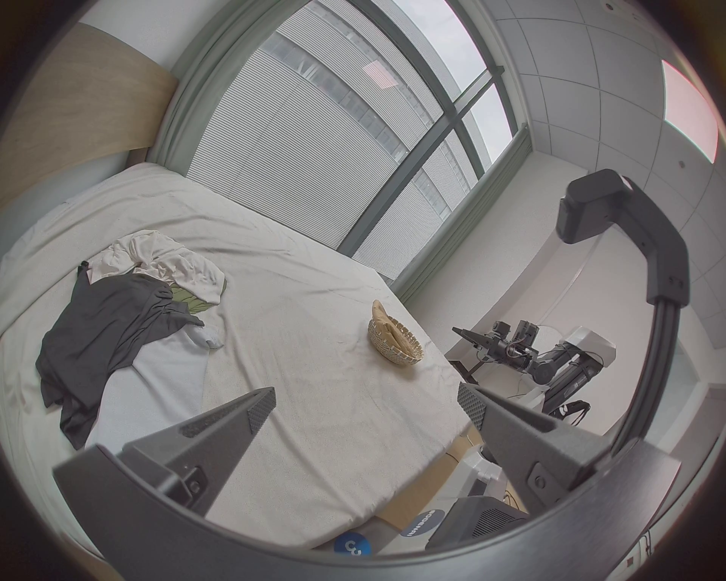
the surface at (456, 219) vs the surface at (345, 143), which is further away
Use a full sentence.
Comparing the surface at (345, 143) and the surface at (456, 219), the more distant object is the surface at (456, 219).
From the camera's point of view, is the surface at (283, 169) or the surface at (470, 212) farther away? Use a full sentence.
Of the surface at (470, 212) and the surface at (283, 169), the one with the larger depth is the surface at (470, 212).
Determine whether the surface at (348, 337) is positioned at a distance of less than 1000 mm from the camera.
yes
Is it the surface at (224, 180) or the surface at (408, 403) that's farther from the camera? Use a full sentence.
For the surface at (224, 180) versus the surface at (408, 403), the deeper object is the surface at (224, 180).
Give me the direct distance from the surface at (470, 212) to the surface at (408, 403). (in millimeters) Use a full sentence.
The surface at (470, 212) and the surface at (408, 403) sit about 2043 mm from each other.
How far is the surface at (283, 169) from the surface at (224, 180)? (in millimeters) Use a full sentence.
distance from the surface at (283, 169) to the surface at (224, 180) is roughly 396 mm
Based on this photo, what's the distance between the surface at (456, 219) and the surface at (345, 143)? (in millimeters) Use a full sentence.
Between the surface at (456, 219) and the surface at (345, 143), the distance is 1311 mm.
